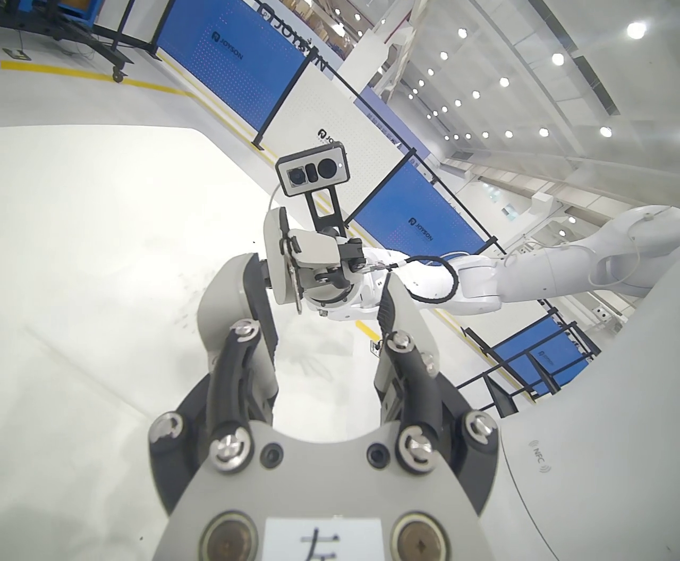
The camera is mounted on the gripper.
From the viewpoint of this photo, pixel (474,16) is 3.63 meters away.
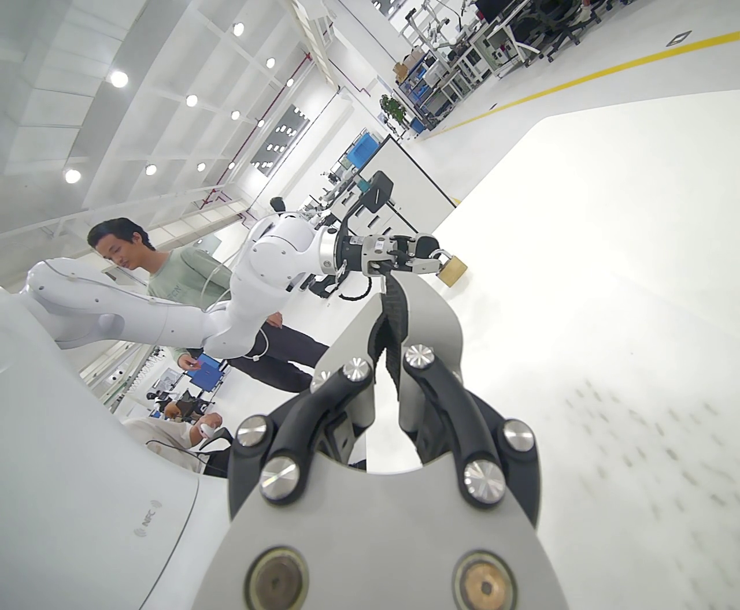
From the viewpoint of this photo, pixel (500,229) is 0.45 meters away.
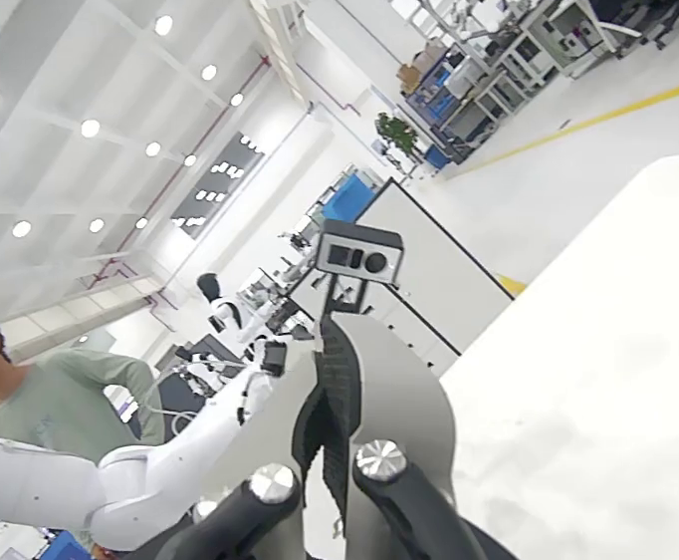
From the viewpoint of this photo, pixel (537,179) is 3.59 meters away.
